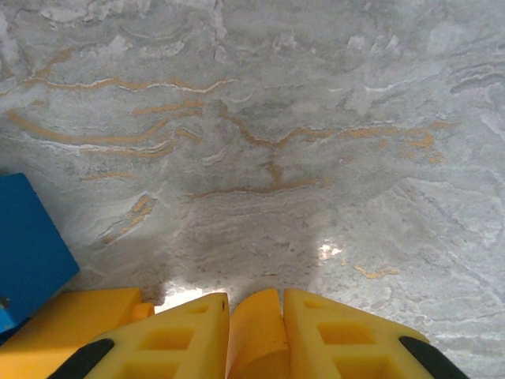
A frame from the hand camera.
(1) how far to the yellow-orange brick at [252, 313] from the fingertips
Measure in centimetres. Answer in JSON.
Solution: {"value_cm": 0.8}
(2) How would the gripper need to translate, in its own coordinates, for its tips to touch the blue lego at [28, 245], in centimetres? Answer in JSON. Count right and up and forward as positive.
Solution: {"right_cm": -6.8, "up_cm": 1.8, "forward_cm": 0.6}
